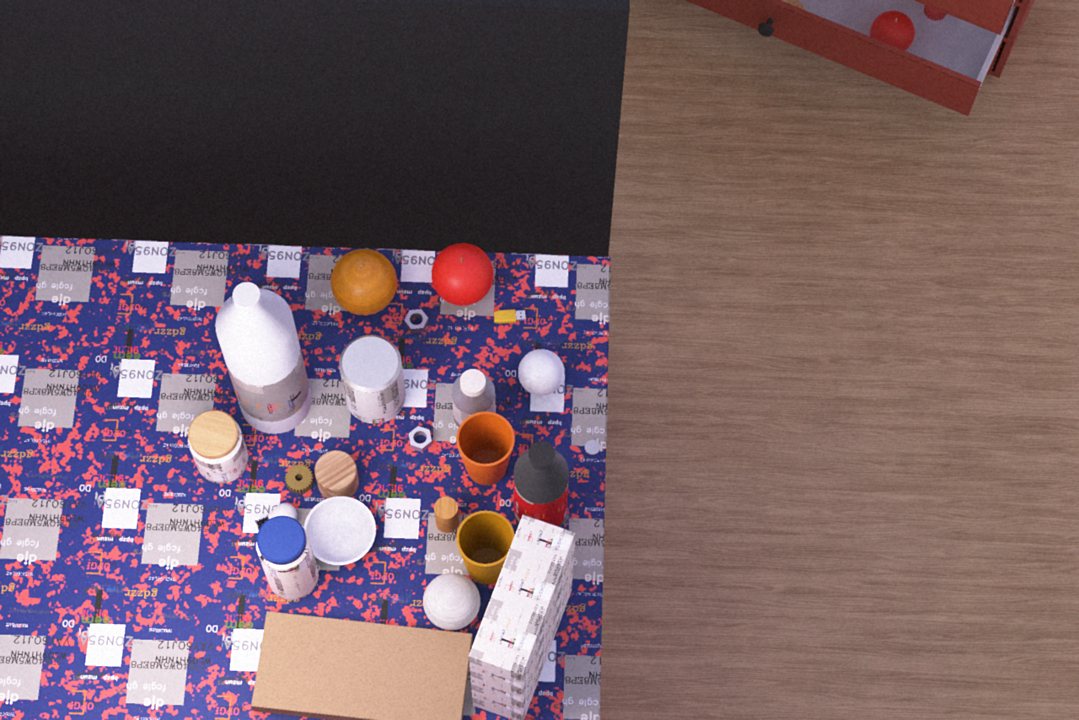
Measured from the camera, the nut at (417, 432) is 2.63 meters away.
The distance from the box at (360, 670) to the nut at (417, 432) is 0.31 meters.
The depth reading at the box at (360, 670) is 2.50 meters.
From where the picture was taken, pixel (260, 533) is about 2.44 meters away.
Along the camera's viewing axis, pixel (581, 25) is 2.67 meters out.
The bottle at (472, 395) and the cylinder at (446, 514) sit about 0.14 meters from each other.
